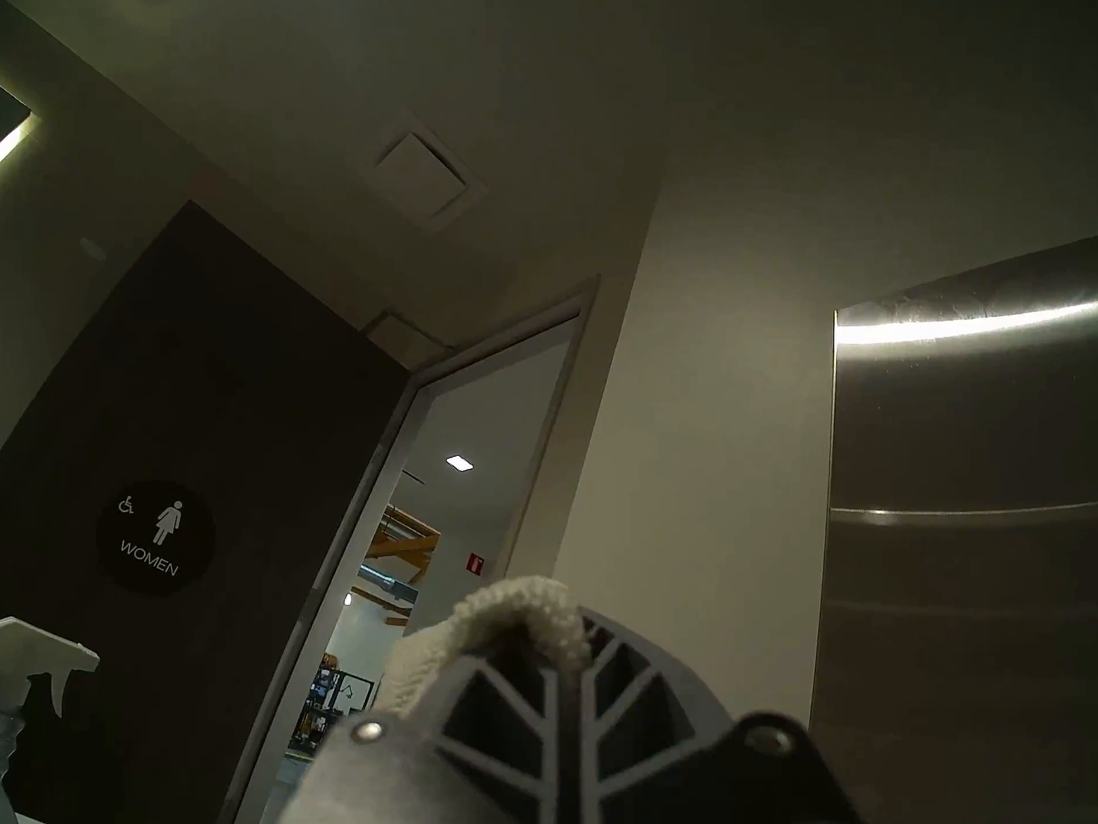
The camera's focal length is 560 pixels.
The round sign at 158,533 is roughly 0.295 meters across.
Out of the cloth at 539,604 and the round sign at 158,533, closest to the camera is the cloth.
